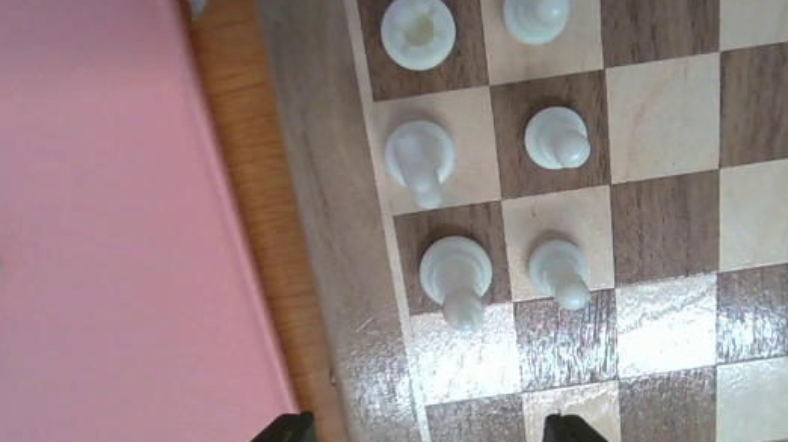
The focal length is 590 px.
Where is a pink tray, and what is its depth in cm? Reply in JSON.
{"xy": [120, 367], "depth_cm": 19.7}
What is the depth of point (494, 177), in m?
0.16
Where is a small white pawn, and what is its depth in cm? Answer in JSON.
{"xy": [455, 266], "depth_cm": 15.6}
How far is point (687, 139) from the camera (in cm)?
15.6
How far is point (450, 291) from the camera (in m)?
0.14
